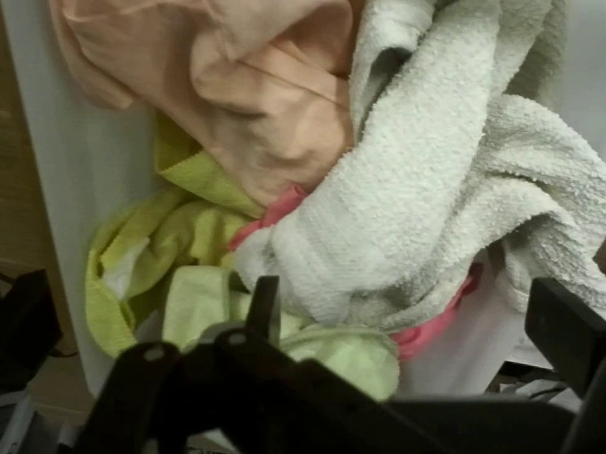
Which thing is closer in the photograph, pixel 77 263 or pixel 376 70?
pixel 376 70

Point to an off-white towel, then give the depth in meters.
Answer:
(391, 190), 0.203 meters

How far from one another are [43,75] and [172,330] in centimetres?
15.8

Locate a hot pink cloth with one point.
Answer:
(430, 327)

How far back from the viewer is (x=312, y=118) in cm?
23.3

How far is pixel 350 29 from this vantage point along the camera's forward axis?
0.725 ft

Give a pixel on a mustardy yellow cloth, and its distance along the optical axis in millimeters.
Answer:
[177,233], 303 millimeters

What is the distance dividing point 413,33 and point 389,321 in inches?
5.63

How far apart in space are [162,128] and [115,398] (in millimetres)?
218

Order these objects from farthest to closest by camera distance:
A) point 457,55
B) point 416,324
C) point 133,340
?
1. point 133,340
2. point 416,324
3. point 457,55

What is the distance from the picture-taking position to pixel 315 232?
0.724ft

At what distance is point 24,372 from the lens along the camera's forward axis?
0.734 m

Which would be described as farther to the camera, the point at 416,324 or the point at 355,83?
the point at 416,324

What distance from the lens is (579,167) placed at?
205 millimetres

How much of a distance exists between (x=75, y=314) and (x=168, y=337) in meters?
0.064

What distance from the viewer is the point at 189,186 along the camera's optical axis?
0.273 metres

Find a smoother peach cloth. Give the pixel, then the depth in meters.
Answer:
(265, 113), 0.227 meters

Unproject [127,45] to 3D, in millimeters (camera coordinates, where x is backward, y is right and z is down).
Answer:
(-200, -74, -77)

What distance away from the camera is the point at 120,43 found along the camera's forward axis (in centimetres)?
19.8

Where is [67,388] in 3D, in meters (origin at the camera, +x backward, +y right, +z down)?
(-1.049, -0.523, 0.362)

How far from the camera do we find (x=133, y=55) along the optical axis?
0.667 ft
